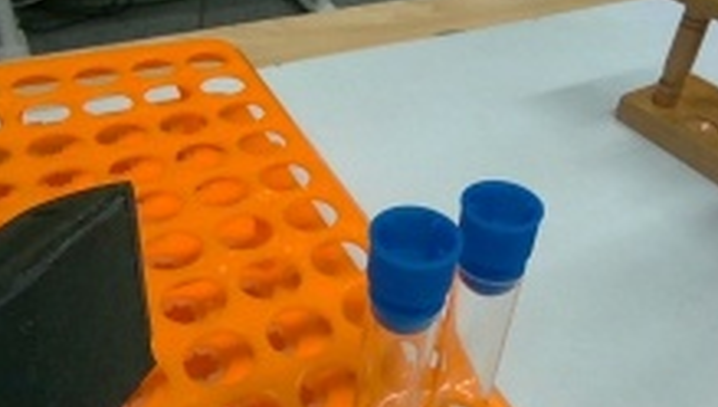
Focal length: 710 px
[INFO] point [362, 293]/point [673, 326] closer to camera: Point [362, 293].
[INFO] point [309, 152]/point [21, 14] closer to camera: Point [309, 152].
[INFO] point [4, 313] depth from viewpoint: 64 mm.
[INFO] depth reading for point [375, 93]: 398 mm.
